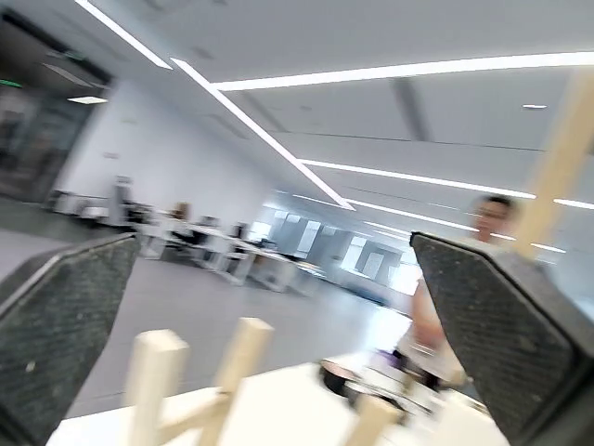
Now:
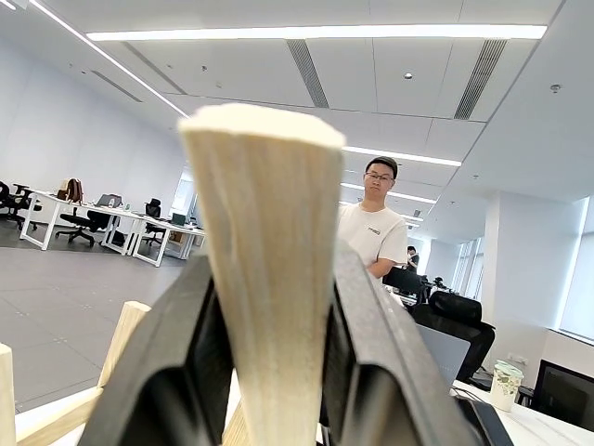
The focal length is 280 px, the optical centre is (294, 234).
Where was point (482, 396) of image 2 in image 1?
out of view
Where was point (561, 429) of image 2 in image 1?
out of view
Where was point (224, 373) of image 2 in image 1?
on the gripper
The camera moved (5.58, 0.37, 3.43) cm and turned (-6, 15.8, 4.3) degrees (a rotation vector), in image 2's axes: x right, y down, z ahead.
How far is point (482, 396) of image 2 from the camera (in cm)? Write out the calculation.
In image 1: out of view, so can't triangulate
Depth ≈ 92.7 cm
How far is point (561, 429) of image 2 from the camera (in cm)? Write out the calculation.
In image 1: out of view, so can't triangulate
Depth ≈ 82.0 cm
